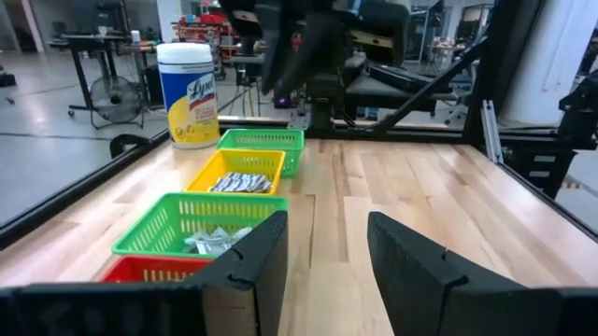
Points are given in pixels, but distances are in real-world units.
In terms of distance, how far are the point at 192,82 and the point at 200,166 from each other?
0.19 m

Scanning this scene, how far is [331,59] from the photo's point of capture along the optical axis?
0.28 metres

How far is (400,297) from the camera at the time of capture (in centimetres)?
7.9

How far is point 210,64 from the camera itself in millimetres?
682

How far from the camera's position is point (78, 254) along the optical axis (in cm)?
34.9

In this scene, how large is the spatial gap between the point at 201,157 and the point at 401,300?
0.64m

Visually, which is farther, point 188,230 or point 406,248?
point 188,230

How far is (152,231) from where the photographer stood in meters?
0.35

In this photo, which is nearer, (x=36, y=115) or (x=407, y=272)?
(x=407, y=272)

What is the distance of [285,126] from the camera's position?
86.2 centimetres

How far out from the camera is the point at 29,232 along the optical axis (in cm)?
39.1

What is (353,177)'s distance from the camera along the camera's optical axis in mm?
593

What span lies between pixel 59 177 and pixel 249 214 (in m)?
2.65

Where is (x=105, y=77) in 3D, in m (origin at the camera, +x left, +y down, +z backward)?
(2.214, -1.050, -3.373)

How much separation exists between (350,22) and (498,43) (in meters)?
0.61

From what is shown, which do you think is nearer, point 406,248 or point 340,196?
point 406,248

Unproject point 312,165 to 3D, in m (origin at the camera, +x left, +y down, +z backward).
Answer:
(-0.022, -0.012, -0.646)

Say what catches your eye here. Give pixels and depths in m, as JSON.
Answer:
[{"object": "yellow bin", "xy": [238, 183], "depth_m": 0.496}]
